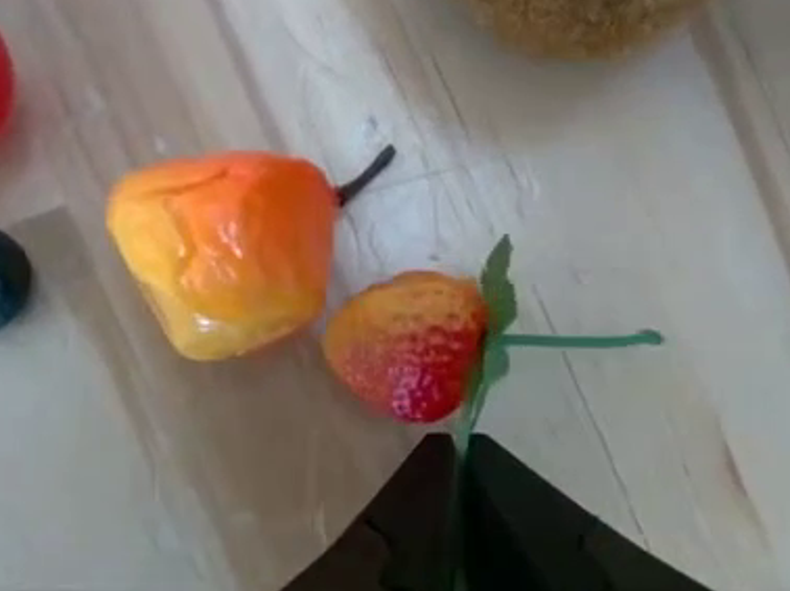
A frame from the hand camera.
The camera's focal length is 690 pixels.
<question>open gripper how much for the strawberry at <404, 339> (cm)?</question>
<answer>The estimated width of the strawberry at <404, 339> is 2.2 cm.</answer>
